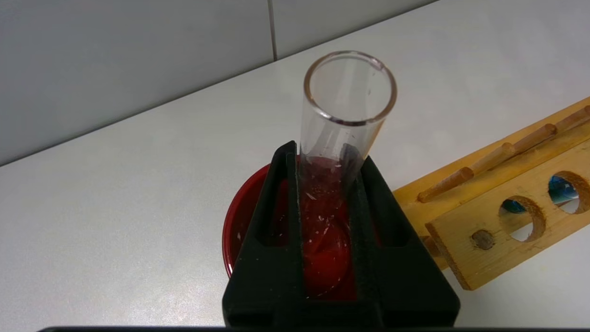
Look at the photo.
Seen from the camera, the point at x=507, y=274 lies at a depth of 22.1 centimetres.
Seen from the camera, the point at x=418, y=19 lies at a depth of 31.4 centimetres.
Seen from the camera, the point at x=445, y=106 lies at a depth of 27.5 centimetres.
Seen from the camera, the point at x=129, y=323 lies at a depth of 21.2 centimetres.
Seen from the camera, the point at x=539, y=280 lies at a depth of 21.9 centimetres.
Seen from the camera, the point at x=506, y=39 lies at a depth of 30.2 centimetres.
